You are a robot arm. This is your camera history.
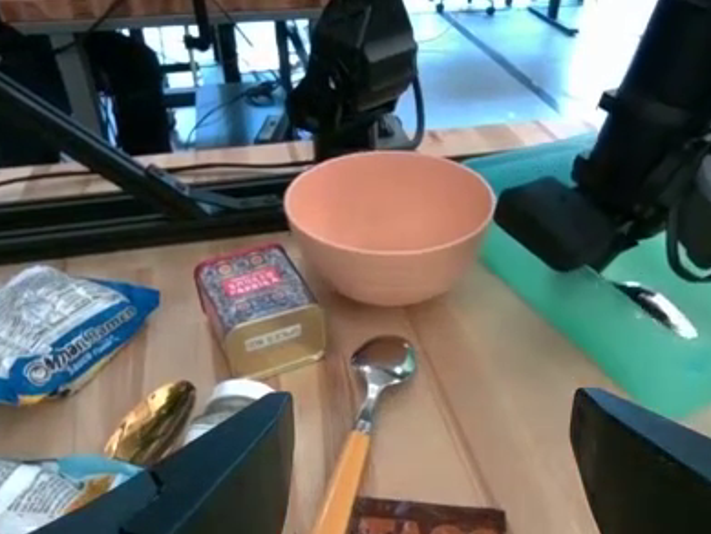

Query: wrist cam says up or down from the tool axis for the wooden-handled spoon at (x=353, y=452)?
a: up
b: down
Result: b
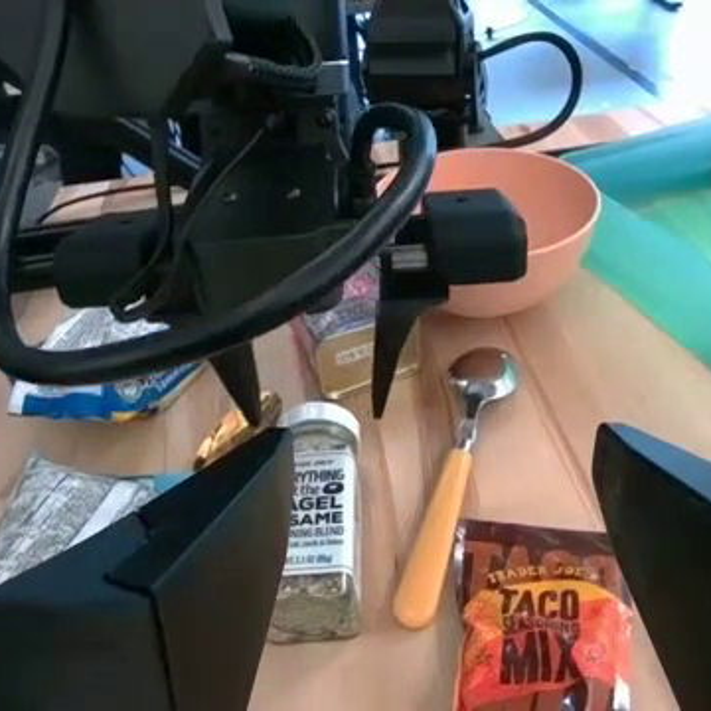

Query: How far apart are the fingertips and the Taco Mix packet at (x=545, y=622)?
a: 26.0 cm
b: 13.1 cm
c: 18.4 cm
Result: c
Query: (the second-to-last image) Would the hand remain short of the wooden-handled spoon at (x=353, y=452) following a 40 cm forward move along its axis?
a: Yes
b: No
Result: b
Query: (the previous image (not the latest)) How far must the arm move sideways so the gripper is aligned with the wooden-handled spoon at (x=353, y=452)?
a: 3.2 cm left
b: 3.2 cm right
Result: a
